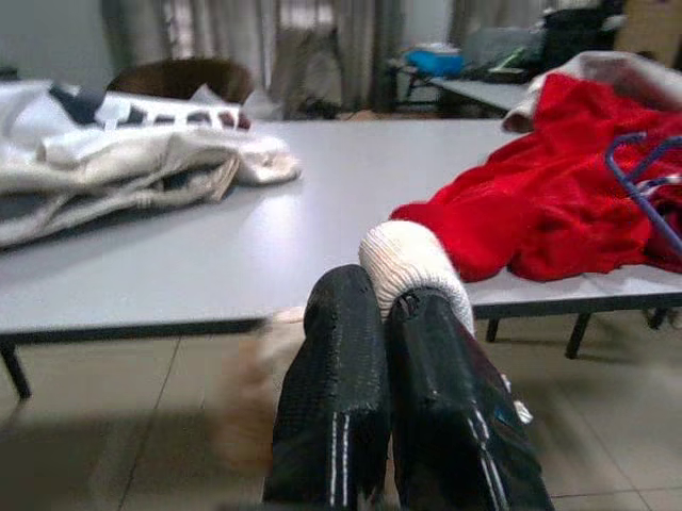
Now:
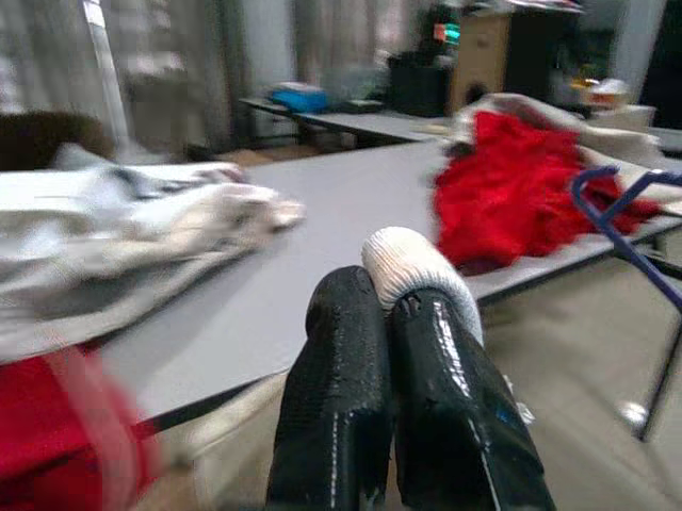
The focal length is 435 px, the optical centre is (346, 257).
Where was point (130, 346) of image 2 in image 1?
out of view
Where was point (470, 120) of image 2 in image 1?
[540, 86]
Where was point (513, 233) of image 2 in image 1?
[477, 238]
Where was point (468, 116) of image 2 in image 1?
[542, 80]
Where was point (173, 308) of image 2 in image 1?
[61, 239]
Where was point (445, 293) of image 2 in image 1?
on the gripper
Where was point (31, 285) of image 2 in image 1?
out of view
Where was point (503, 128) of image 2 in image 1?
[582, 99]
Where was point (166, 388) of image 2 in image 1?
out of view
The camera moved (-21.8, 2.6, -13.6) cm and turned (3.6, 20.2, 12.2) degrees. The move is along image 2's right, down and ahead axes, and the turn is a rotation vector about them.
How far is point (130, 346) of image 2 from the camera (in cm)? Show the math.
Match in image 1: out of view, so can't triangulate
Depth: about 36.9 cm
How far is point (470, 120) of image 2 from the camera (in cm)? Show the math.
Match in image 1: (540, 86)
Lens distortion: small
Corrected for the turn = (540, 86) rotated by (-3.6, -20.2, -12.2) degrees = (341, 110)
Shift in x = 341 - 470 = -129 px
Pixels from centre = 341 - 346 = -5 px
Depth = (focal length * move right - pixels from centre * move ahead) / shift = (435 * (-21.8) - (-5) * (-13.6)) / (-129) = (-9483 - 68) / (-129) = -9551 / (-129) = 74.0 cm
